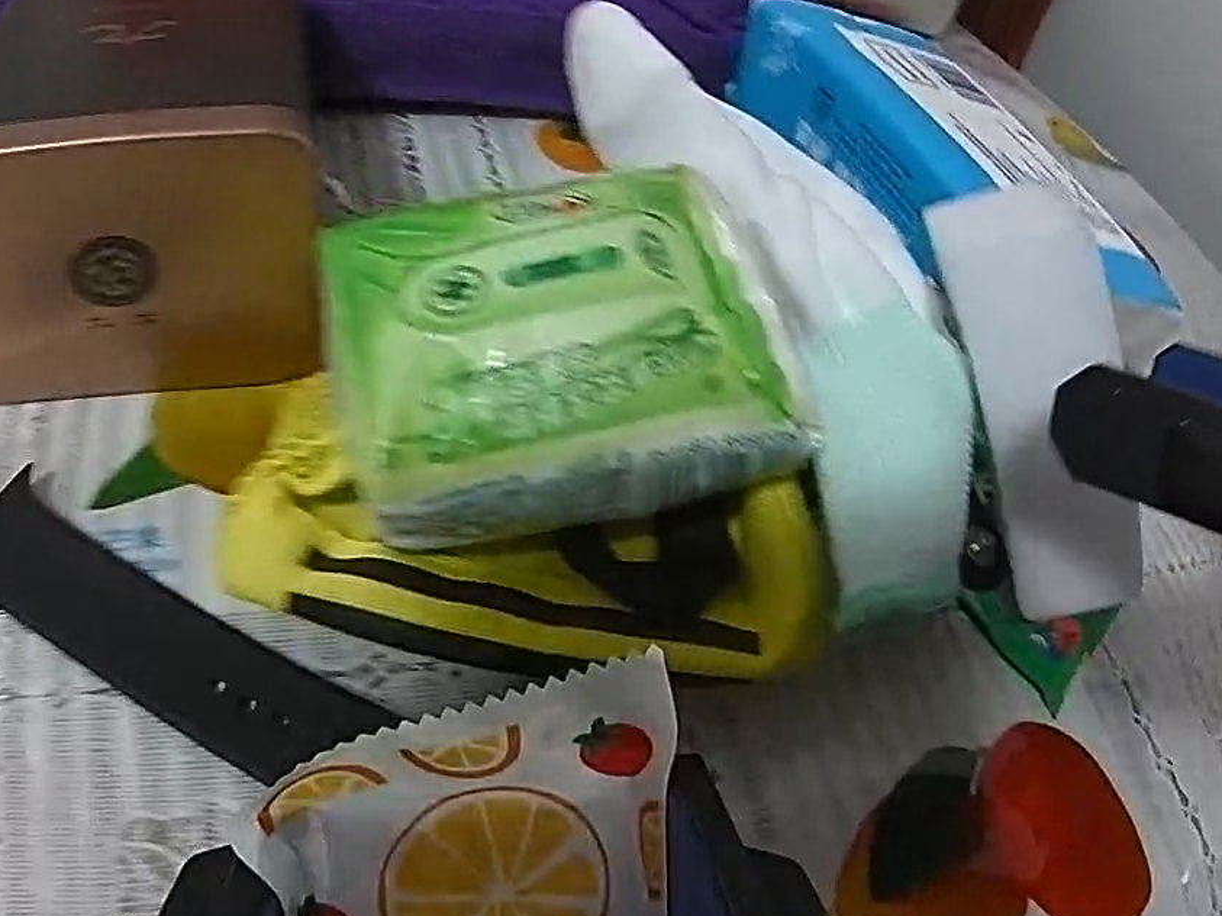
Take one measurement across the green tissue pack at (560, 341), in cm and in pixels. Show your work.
Actual size ≈ 5.4 cm
Edge pixels: (534, 190), (591, 521)
Size in the image = √((591 - 534)² + (521 - 190)²) = 336 px
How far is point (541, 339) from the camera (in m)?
0.12
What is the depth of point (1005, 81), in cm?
48.2
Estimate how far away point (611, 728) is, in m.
0.11
